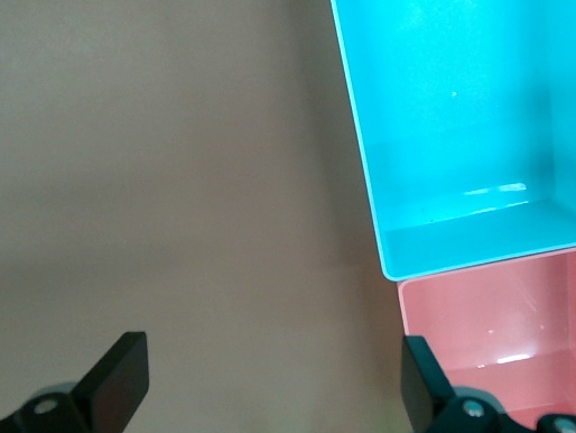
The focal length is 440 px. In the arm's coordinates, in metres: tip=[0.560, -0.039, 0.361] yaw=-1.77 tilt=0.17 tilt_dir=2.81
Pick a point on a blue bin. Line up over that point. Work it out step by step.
Blue bin: pixel (477, 22)
Spot straight below the gripper: (302, 150)
Error right in the image ~ 0.195 m
Error up in the image ~ 0.142 m
Image right, in the arm's axes = (cos(yaw), sin(yaw)) = (cos(-1.77), sin(-1.77)) = (-0.198, -0.980)
Image up, in the arm's axes = (-sin(yaw), cos(yaw)) = (0.980, -0.198)
Move = error right * image right + error up * image up = 0.195 * (-0.198, -0.980) + 0.142 * (0.980, -0.198) = (0.101, -0.219) m
Target = tip + move = (0.560, -0.039) + (0.101, -0.219) = (0.661, -0.258) m
Distance to move = sqrt(0.101**2 + (-0.219)**2) = 0.241 m
Already lined up (within 0.02 m)? 0.241 >= 0.02, so no
